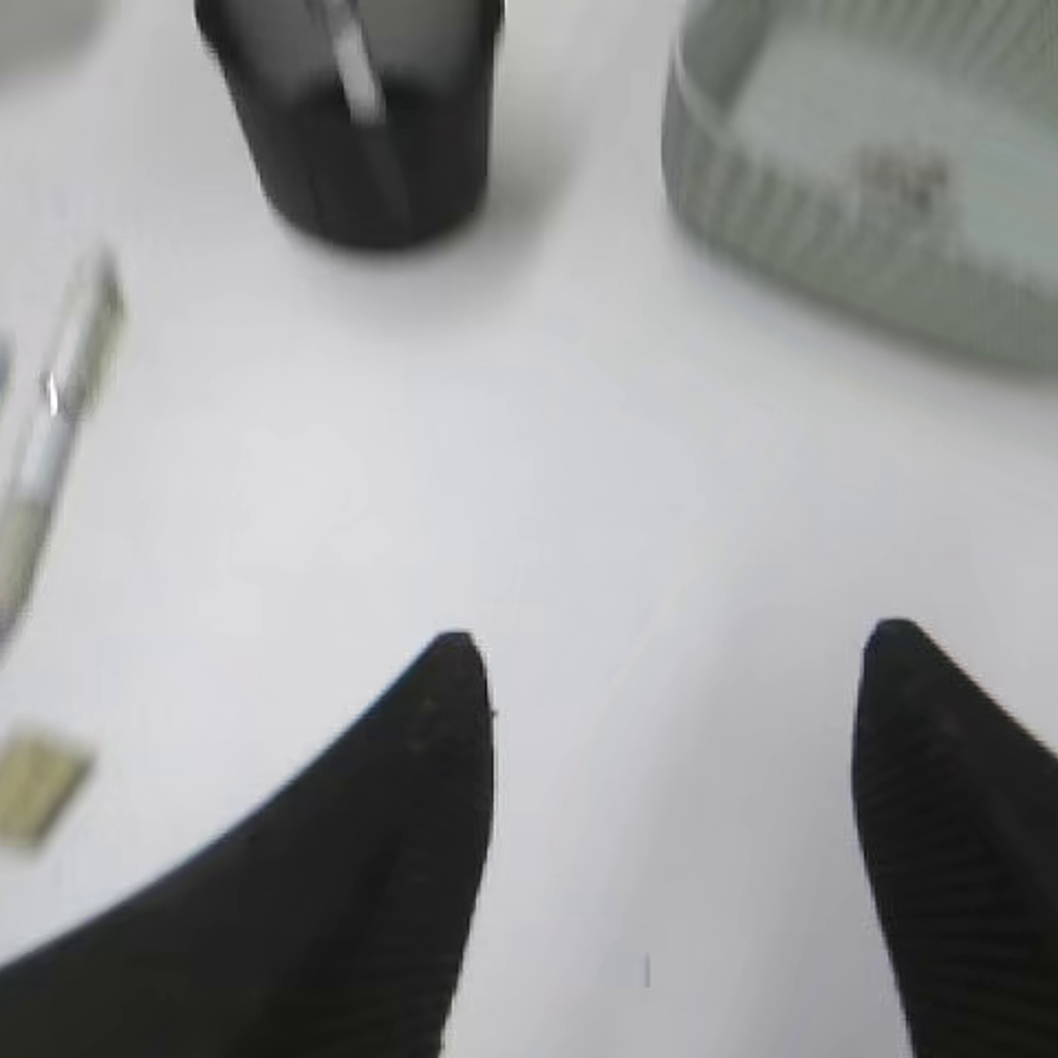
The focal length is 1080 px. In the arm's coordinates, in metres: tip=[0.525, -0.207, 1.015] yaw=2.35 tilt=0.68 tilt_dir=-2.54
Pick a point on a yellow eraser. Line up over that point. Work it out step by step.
Yellow eraser: at (36, 772)
Where the gripper would land: (567, 738)
Offset right in the image ~ -0.147 m
Offset up in the image ~ -0.007 m
Image right, in the arm's axes = (cos(yaw), sin(yaw)) = (cos(2.35), sin(2.35)) = (-0.703, 0.711)
Image up, in the arm's axes = (-sin(yaw), cos(yaw)) = (-0.711, -0.703)
Move = offset right * image right + offset up * image up = -0.147 * (-0.703, 0.711) + (-0.007) * (-0.711, -0.703) = (0.108, -0.100) m
Target = tip + move = (0.525, -0.207) + (0.108, -0.100) = (0.633, -0.307) m
Length of the move = sqrt(0.108**2 + (-0.100)**2) = 0.147 m
Lined up before the move (within 0.02 m)? 0.147 >= 0.02, so no
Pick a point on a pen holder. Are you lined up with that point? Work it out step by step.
Pen holder: at (360, 181)
Where the gripper would land: (567, 738)
Offset right in the image ~ -0.067 m
Offset up in the image ~ 0.166 m
Image right, in the arm's axes = (cos(yaw), sin(yaw)) = (cos(2.35), sin(2.35)) = (-0.703, 0.711)
Image up, in the arm's axes = (-sin(yaw), cos(yaw)) = (-0.711, -0.703)
Move = offset right * image right + offset up * image up = -0.067 * (-0.703, 0.711) + 0.166 * (-0.711, -0.703) = (-0.071, -0.164) m
Target = tip + move = (0.525, -0.207) + (-0.071, -0.164) = (0.454, -0.371) m
Length of the move = sqrt((-0.071)**2 + (-0.164)**2) = 0.179 m
Lined up (within 0.02 m)? 0.179 >= 0.02, so no
